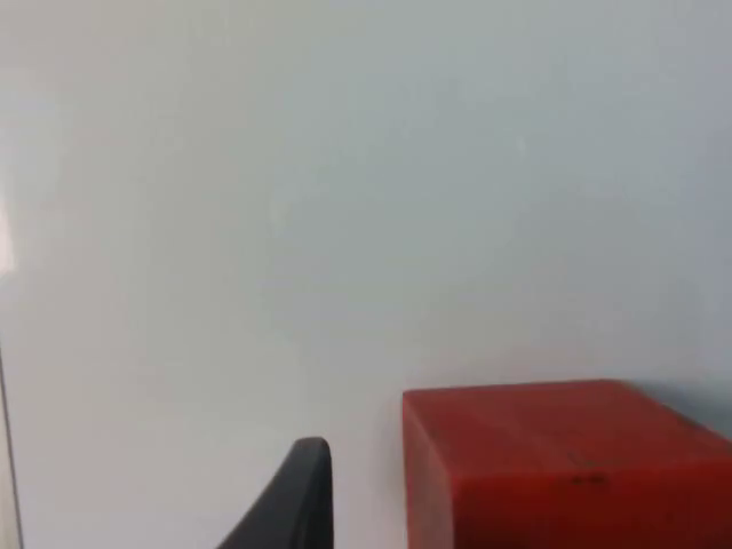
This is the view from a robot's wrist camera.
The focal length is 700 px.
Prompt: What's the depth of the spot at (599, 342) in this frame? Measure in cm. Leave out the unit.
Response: 18.4

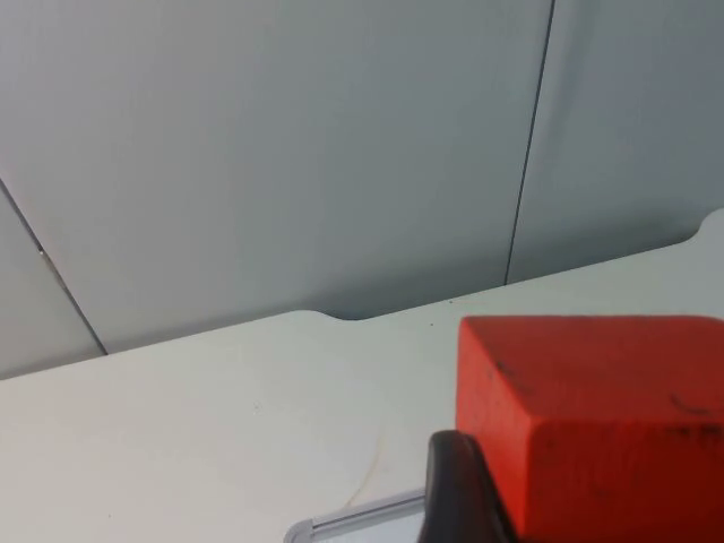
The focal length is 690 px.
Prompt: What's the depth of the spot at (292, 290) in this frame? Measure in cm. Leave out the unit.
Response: 67.8

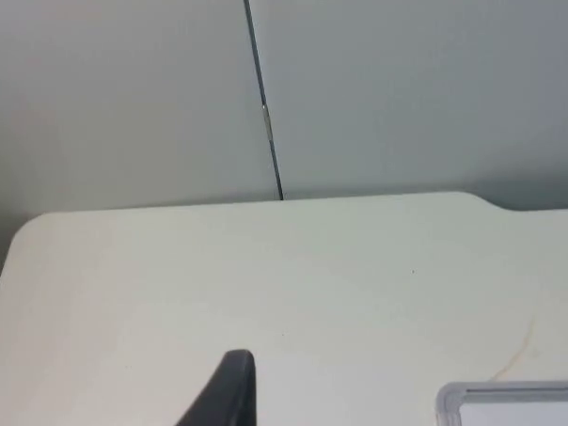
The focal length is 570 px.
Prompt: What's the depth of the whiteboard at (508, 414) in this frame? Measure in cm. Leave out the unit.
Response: 47.5

